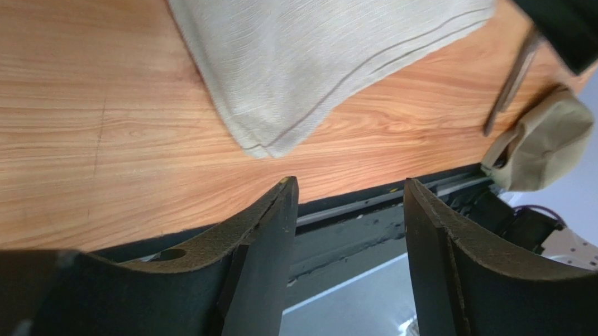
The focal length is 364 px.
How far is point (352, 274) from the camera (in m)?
0.454
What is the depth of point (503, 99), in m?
0.468
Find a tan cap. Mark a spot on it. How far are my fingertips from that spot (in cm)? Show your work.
Where the fingertips would meet: at (350, 184), depth ≈ 14.9 cm
Tan cap: at (543, 143), depth ≈ 56.6 cm
Ahead = object depth - fingertip depth = 56.6 - 14.9 = 41.7 cm
Right of the fingertips ≈ 30.0 cm
Down from the fingertips ≈ -1.1 cm
Straight-line distance = sqrt(ahead^2 + right^2 + down^2) = sqrt(41.7^2 + 30.0^2 + (-1.1)^2) = 51.4 cm
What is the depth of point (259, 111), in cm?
23.2
